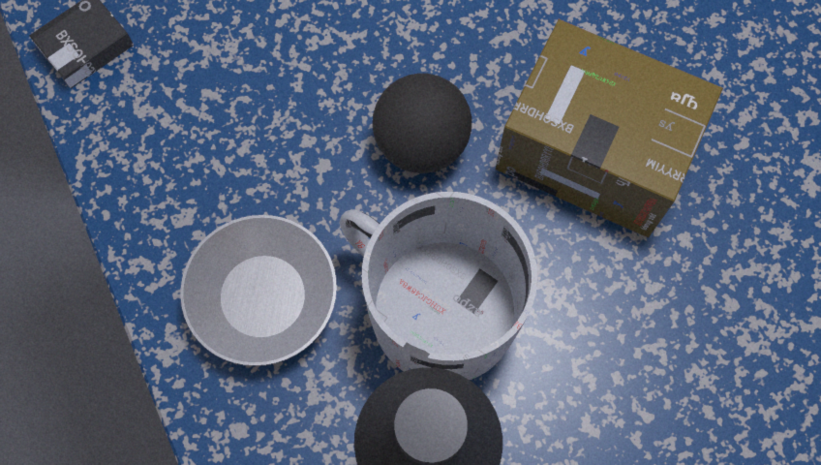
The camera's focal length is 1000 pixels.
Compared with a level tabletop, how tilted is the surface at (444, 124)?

36 deg

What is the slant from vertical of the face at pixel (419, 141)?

43 deg

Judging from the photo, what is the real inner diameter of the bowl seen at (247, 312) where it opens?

8.8 cm

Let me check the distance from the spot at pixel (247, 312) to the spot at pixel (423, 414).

21.7 cm

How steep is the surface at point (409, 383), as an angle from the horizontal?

59 deg

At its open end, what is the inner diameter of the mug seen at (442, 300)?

8.7 cm

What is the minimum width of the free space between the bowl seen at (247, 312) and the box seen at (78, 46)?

14.8 cm

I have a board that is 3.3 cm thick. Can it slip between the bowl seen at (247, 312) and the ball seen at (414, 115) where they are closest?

yes

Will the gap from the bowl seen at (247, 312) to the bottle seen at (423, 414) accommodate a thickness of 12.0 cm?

no

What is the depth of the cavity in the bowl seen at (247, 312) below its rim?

1.7 cm

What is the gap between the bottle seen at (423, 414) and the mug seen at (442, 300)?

1.2 cm

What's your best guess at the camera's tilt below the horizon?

71 deg

